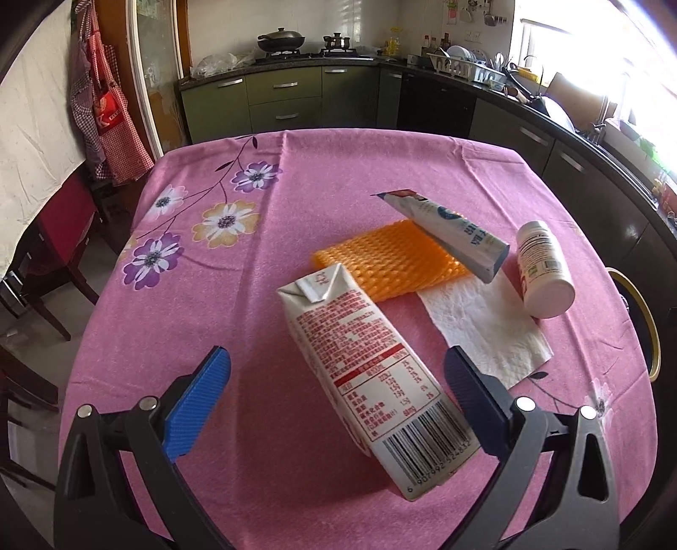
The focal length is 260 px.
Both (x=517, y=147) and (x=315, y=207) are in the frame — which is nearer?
(x=315, y=207)

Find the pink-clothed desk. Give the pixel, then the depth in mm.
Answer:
(254, 296), 184 mm

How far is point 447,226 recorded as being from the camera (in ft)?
0.54

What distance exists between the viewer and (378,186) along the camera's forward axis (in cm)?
27.9

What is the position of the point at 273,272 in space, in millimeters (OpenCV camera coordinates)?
(-48, -4, 198)

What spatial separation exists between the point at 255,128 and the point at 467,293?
167.8 cm

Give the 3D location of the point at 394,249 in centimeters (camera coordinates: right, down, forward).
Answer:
(4.2, -2.0, 18.3)

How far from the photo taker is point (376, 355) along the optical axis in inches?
3.99

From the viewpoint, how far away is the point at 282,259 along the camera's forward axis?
0.679 feet

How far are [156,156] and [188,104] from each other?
612 mm

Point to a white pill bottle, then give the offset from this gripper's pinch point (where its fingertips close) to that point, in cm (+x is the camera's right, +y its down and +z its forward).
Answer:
(544, 270), offset (15.7, -4.0, 1.9)

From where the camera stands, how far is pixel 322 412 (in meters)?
0.13

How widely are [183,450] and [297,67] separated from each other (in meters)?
1.75

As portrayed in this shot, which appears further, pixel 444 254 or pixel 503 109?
pixel 503 109

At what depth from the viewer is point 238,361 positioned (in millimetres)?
151

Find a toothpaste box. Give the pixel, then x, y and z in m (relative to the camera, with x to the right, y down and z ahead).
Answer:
(449, 232), at (0.077, -0.030, 0.164)

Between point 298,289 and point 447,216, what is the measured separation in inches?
4.57

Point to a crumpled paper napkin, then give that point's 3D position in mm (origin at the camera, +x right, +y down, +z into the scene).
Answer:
(487, 325), at (110, 35, 164)

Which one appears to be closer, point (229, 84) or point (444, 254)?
point (444, 254)

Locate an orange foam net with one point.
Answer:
(389, 258)

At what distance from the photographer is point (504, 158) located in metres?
0.34

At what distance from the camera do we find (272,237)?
0.22m

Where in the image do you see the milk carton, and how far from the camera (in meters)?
[360,359], 0.101 meters
